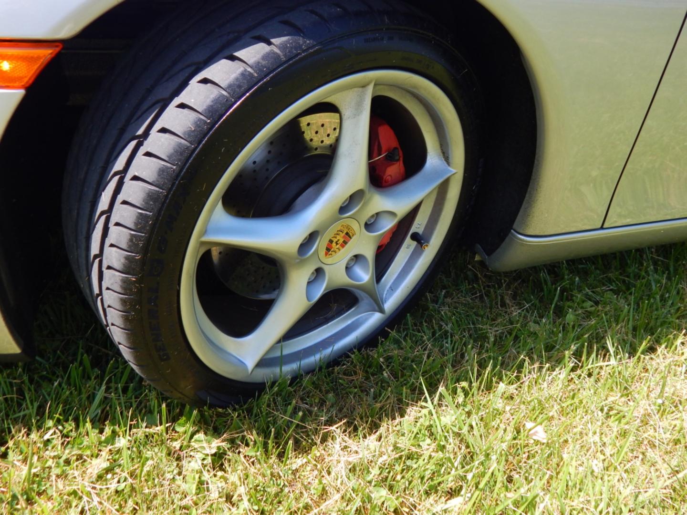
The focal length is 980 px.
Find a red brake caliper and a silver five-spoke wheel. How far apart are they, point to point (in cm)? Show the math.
Red brake caliper: at (385, 163), depth ≈ 143.5 cm
Silver five-spoke wheel: at (319, 229), depth ≈ 130.8 cm
Difference in the image plane ≈ 13.7 cm
Depth difference = 143.5 - 130.8 = 12.7 cm
Total distance = √(difference in the image plane² + depth difference²) = √(13.7² + 12.7²) = 18.7 cm
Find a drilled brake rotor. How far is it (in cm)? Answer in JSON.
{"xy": [275, 193], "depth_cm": 133.2}
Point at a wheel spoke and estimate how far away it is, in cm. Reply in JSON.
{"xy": [351, 142], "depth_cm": 128.3}
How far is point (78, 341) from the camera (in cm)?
142.9
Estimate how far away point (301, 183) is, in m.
1.332
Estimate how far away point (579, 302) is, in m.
1.592
